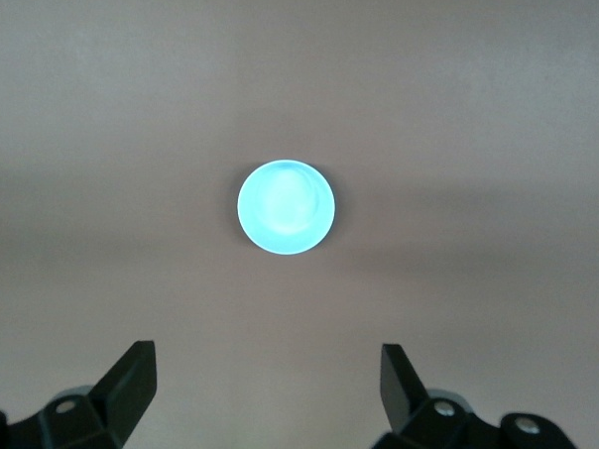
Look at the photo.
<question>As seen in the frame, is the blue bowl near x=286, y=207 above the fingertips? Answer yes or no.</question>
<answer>Yes.</answer>
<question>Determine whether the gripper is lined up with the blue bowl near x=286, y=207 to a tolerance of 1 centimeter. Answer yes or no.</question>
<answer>no</answer>
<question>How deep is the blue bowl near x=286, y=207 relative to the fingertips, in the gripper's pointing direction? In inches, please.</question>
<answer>14.1 inches or so.</answer>
